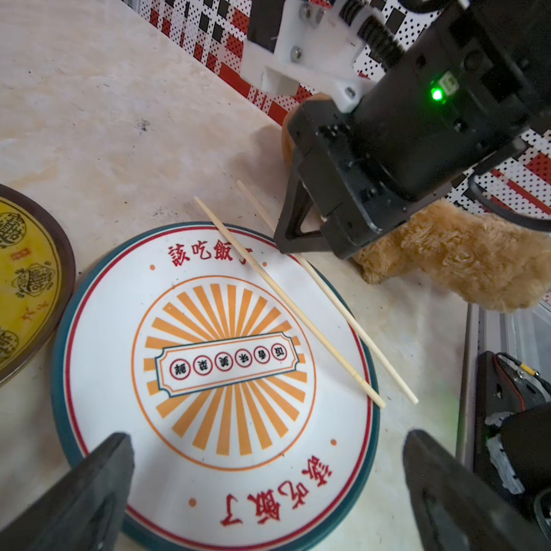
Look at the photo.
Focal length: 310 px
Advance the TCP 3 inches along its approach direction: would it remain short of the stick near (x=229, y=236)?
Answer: yes
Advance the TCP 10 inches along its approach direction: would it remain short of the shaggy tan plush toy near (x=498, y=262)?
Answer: no
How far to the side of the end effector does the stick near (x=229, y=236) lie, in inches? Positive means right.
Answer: -1.2
